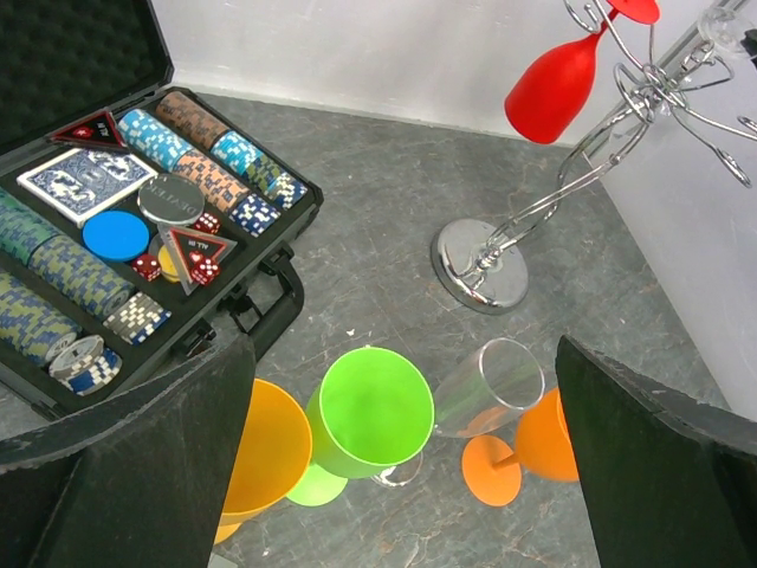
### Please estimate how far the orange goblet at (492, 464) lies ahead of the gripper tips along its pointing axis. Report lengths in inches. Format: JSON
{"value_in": 4.7}

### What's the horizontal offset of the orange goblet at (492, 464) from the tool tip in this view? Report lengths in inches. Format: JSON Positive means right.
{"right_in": 3.4}

